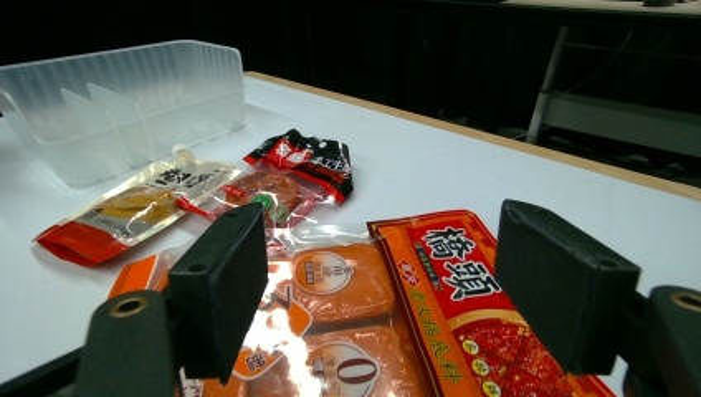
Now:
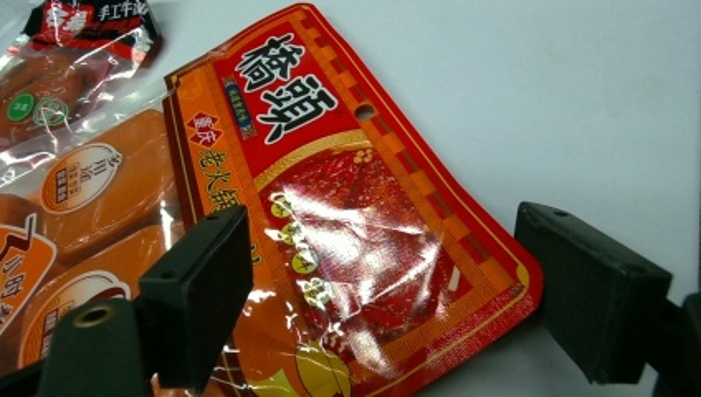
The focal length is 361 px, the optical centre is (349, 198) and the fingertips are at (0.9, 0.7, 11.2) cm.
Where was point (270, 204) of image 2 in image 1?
[461, 342]
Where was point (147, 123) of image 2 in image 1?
[367, 253]
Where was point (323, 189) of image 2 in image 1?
[497, 344]
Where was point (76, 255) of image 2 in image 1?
[328, 325]
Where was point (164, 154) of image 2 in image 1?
[384, 280]
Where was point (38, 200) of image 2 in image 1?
[293, 277]
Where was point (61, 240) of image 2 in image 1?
[314, 311]
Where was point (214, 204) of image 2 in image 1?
[425, 328]
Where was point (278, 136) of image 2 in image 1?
[460, 297]
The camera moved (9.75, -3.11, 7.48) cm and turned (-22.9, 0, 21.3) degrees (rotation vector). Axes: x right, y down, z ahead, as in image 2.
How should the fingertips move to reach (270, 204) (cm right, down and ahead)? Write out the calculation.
Same point in image 1: (461, 342)
Lens distortion: small
With the camera's turn undone = (461, 342) rotated by (22.9, 0, -21.3) degrees = (472, 147)
Shift in x = 472 - 270 = 202 px
Pixels from centre = 472 - 349 = 123 px
Depth = (focal length * move right - pixels from centre * move ahead) / shift = (361 * 9.75 - 123 * 7.48) / 202 = (3519.75 - 920.04) / 202 = 2599.71 / 202 = 12.9 cm
Right of the camera = (x - centre x) * depth / focal length = (270 - 349) * 12.9 / 361 = -2.8 cm
Down from the camera = (y - centre y) * depth / focal length = (204 - 198) * 12.9 / 361 = 0.2 cm
Offset = (right, down, depth) - fingertips = (-2.8, 0.2, 12.9) - (0.9, 0.7, 11.2) = (-3.7, -0.5, 1.7) cm
Between the fingers? no
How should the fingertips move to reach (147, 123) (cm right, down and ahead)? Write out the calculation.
Same point in image 1: (367, 253)
Lens distortion: small
With the camera's turn undone = (367, 253) rotated by (22.9, 0, -21.3) degrees = (359, 99)
Shift in x = 359 - 147 = 212 px
Pixels from centre = 359 - 349 = 10 px
Depth = (focal length * move right - pixels from centre * move ahead) / shift = (361 * 9.75 - 10 * 7.48) / 212 = (3519.75 - 74.8) / 212 = 3444.95 / 212 = 16.2 cm
Right of the camera = (x - centre x) * depth / focal length = (147 - 349) * 16.2 / 361 = -9.1 cm
Down from the camera = (y - centre y) * depth / focal length = (123 - 198) * 16.2 / 361 = -3.4 cm
Offset = (right, down, depth) - fingertips = (-9.1, -3.4, 16.2) - (0.9, 0.7, 11.2) = (-10.0, -4.1, 5.0) cm
Between the fingers? no
